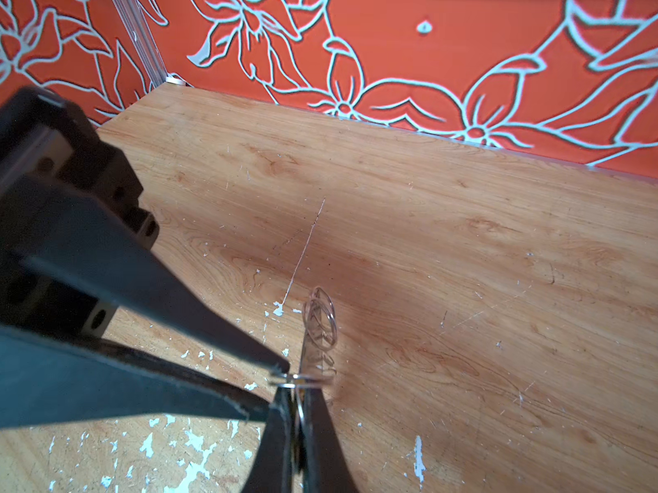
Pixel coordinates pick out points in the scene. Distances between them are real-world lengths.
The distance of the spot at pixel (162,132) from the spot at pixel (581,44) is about 66.6 cm.
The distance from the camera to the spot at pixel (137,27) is 58.3 cm.
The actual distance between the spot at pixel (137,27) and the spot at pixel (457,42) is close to 68.2 cm.
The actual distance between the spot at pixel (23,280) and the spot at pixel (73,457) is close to 28.6 cm.
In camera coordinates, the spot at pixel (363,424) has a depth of 25.2 cm.
